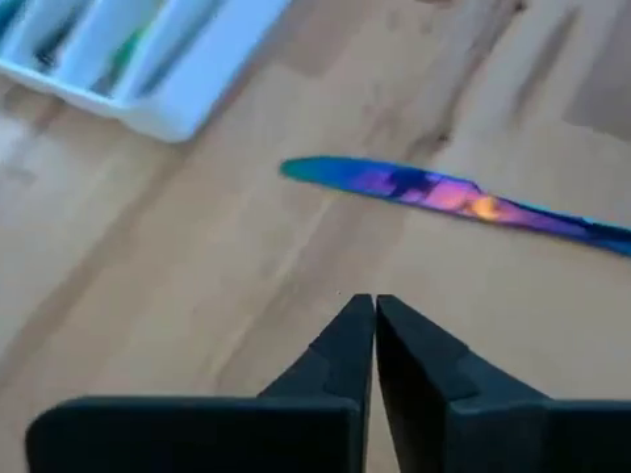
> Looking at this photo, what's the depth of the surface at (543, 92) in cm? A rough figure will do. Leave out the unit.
22
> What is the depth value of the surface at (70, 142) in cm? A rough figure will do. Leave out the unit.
28
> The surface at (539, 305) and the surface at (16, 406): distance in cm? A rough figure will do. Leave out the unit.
25
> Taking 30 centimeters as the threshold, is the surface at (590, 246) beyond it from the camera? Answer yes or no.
No
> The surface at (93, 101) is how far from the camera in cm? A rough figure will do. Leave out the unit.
22
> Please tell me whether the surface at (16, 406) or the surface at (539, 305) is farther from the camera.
surface at (16, 406)
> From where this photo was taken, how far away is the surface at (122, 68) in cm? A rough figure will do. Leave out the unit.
28
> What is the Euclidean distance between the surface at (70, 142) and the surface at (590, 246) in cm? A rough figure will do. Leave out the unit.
31
